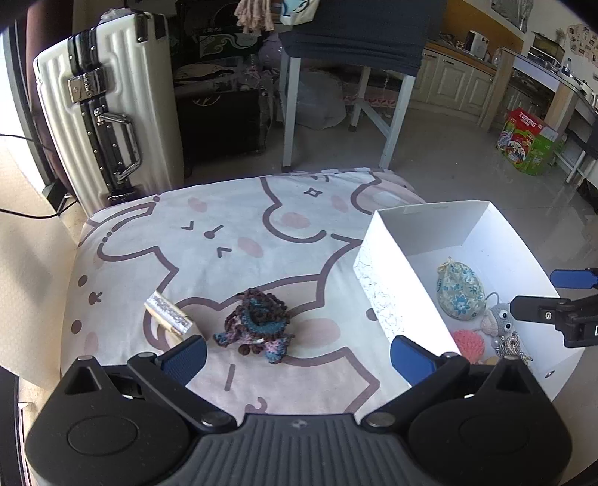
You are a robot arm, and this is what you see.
pixel x=368, y=57 distance from viewpoint ... 555 millimetres.
pixel x=486, y=353 ↔ pixel x=219, y=406 distance ... 391 millimetres.
camera-to-pixel x=280, y=322 distance ... 318 millimetres.
distance camera to pixel x=150, y=393 ... 71 millimetres.
measured distance pixel x=368, y=57 to pixel x=369, y=251 ... 581 millimetres.
distance from camera to pixel x=369, y=251 ... 358 millimetres.
pixel x=219, y=406 depth ... 286 millimetres.
front-most of pixel x=486, y=353, pixel x=388, y=194 ... Pixel x=486, y=353.
